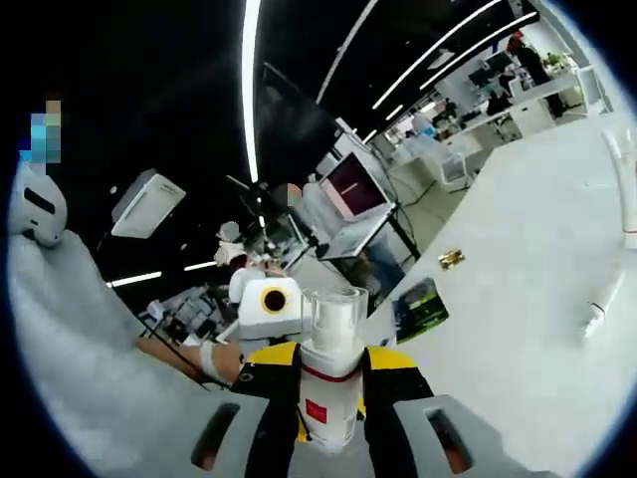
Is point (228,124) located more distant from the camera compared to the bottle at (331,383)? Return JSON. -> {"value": true}
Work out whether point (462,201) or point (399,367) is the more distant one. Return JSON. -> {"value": "point (462,201)"}
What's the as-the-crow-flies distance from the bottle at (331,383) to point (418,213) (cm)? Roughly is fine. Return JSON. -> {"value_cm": 333}
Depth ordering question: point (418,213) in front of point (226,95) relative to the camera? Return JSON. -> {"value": false}
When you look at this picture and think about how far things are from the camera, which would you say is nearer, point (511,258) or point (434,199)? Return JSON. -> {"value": "point (511,258)"}
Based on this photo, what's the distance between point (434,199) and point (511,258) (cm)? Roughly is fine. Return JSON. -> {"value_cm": 314}
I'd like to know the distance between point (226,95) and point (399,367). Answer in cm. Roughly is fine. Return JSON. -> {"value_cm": 270}
